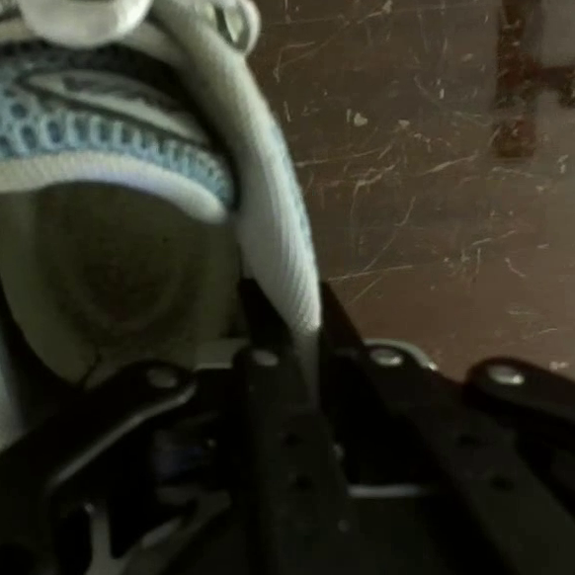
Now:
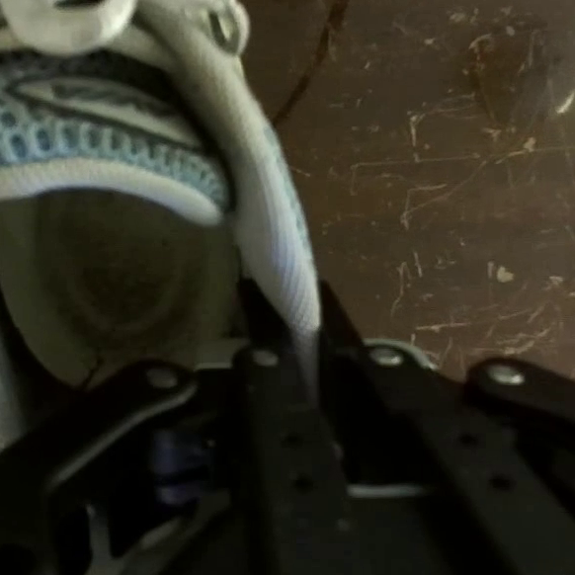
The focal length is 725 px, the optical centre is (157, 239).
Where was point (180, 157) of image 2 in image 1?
moved
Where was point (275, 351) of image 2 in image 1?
on the gripper
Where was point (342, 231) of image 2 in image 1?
hidden
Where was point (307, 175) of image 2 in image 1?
hidden
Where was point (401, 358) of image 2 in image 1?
on the gripper
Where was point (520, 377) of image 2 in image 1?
on the gripper
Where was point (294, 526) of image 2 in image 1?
on the gripper
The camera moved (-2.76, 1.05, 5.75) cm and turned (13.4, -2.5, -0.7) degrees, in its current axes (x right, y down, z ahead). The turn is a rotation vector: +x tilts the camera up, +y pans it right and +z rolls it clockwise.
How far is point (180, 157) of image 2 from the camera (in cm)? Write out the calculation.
Same point in image 1: it moved, so can't triangulate
Depth: about 12.9 cm
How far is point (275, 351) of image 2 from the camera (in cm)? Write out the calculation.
Same point in image 1: it moves with the camera, so can't triangulate
Depth: about 13.0 cm
